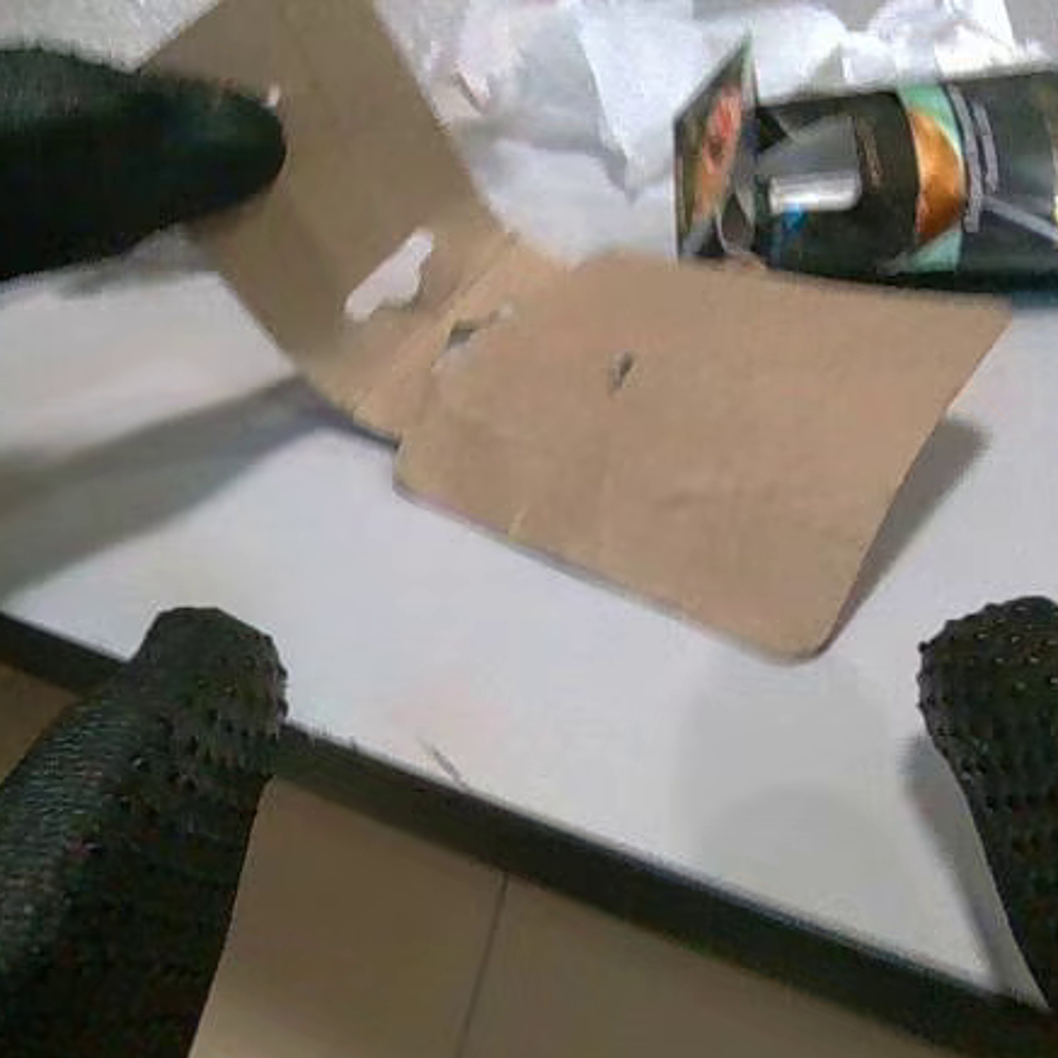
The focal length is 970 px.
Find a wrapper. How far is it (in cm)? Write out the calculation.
Pixel: (962, 158)
Edges: (939, 278), (946, 79)
Span in the image = sqrt((946 - 939)^2 + (278 - 79)^2) = 199 px
Real span ≈ 3.8 cm
Depth = focal length * real span / span in the image = 970 * 3.8 / 199 = 18.5 cm
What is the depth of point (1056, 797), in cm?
7.8
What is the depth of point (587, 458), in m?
0.154
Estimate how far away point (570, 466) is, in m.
0.154
